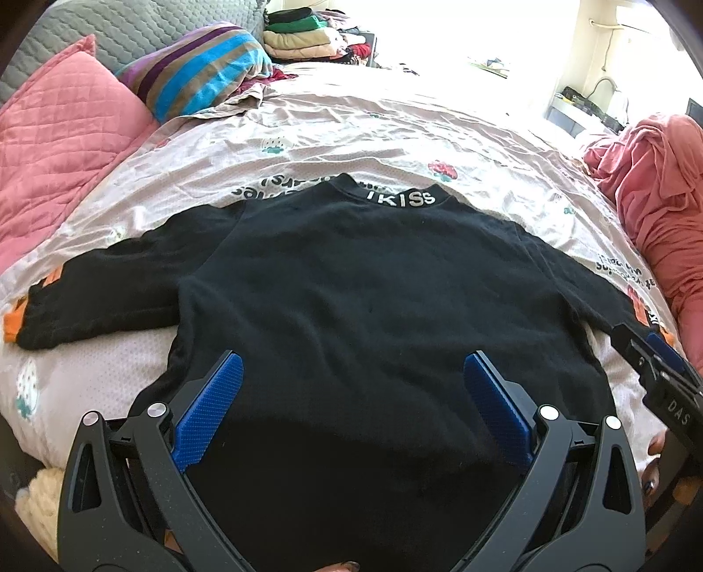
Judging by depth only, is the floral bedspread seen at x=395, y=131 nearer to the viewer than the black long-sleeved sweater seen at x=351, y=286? no
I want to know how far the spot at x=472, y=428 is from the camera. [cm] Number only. 15.6
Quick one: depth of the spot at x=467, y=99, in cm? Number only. 104.6
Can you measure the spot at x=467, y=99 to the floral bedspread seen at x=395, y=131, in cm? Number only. 94.3
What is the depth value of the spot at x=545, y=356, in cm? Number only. 20.4
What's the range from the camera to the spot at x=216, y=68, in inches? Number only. 20.2
